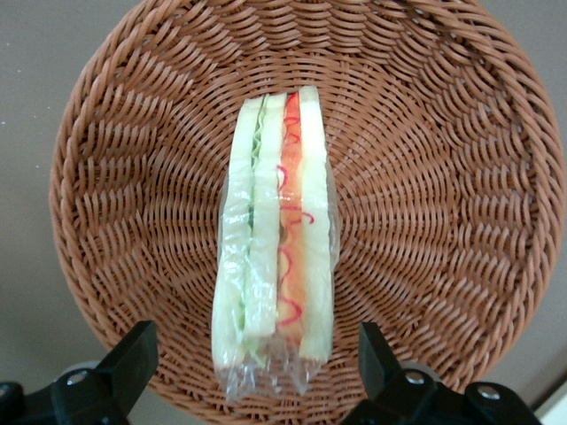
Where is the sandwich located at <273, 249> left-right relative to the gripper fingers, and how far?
0.7 cm right

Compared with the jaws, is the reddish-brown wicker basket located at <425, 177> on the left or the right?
Right

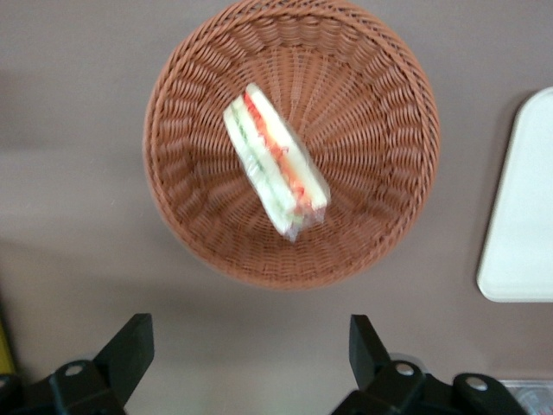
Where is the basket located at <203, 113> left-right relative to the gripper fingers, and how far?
6.7 cm left

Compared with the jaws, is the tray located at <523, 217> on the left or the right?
Right

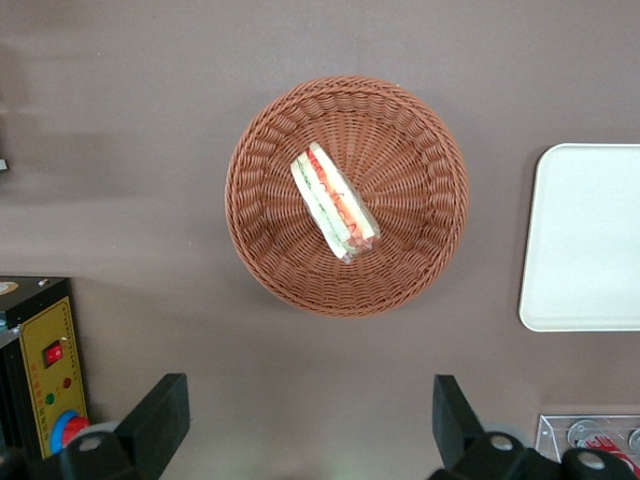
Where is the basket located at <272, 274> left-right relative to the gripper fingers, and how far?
7.9 cm left

